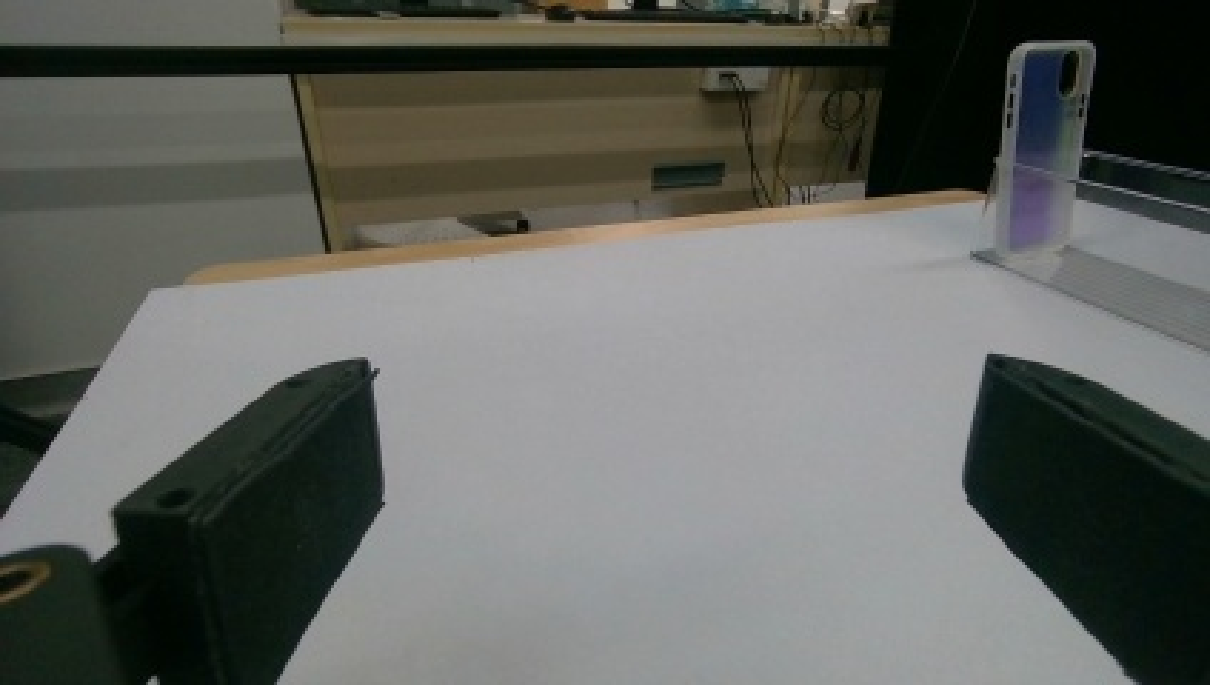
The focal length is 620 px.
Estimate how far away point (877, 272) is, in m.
0.439
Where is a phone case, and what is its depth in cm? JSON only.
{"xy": [1048, 84], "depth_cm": 42.5}
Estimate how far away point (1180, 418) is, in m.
0.285
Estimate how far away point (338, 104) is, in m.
1.292
